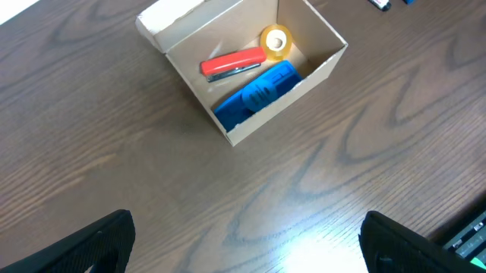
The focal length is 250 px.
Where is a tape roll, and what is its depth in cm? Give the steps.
Location: (276, 40)
Opposite edges: (276, 24), (276, 61)
Size in the image = 61 - 24 = 37 px
Actual size ≈ 6.0 cm
Distance from the camera = focal length · actual size / size in the image = 250 · 6.0 / 37 = 40.5 cm
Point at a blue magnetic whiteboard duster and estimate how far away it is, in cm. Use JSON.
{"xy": [277, 80], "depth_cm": 37.3}
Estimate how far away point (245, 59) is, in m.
0.377
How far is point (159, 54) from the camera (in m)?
0.427
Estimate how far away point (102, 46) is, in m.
0.438
